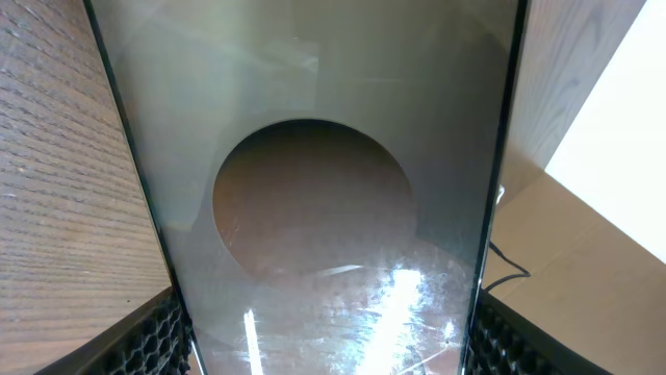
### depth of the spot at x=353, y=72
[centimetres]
6.5cm

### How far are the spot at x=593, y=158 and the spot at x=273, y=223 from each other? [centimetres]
81.4cm

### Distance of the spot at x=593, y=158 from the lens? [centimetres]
68.3cm

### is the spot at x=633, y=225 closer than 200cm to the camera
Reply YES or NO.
YES

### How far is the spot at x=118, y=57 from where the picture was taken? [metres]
0.067m

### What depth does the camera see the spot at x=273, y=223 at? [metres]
0.079m

